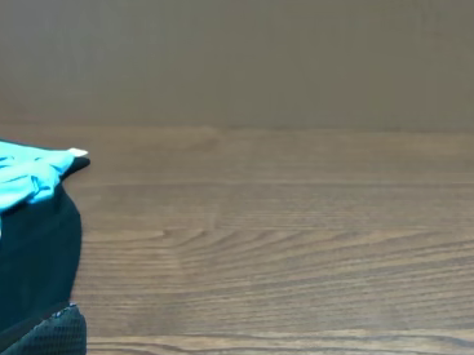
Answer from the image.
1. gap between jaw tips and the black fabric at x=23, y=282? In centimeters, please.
My estimate: 31.1 centimeters.
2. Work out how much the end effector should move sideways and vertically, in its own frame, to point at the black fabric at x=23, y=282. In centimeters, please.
Go 20.6 centimeters left and 14.2 centimeters down.
